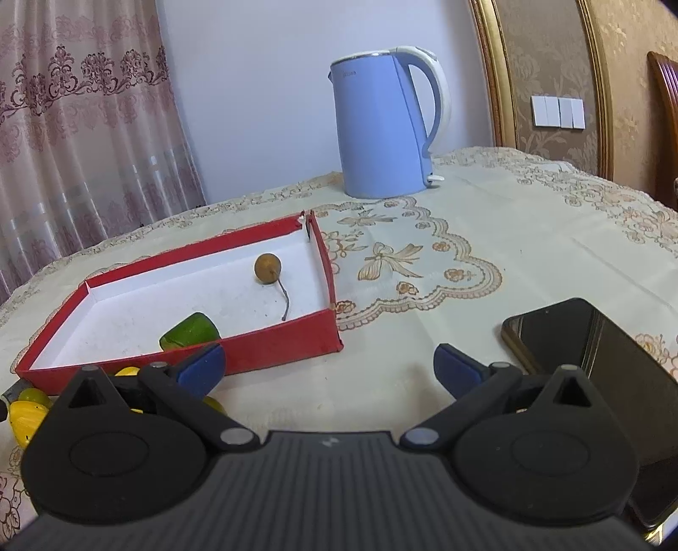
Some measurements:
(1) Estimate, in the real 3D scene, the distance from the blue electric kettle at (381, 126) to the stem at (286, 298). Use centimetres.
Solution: Roughly 30.3 centimetres.
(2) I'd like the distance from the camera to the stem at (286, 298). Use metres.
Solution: Roughly 0.267 metres.
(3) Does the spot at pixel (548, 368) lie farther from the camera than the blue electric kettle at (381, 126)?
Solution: No.
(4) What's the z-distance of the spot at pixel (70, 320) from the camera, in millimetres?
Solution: Roughly 282 millimetres.
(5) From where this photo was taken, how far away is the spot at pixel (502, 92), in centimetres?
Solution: Roughly 67.3 centimetres.
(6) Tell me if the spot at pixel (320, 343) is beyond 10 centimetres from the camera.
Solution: Yes.
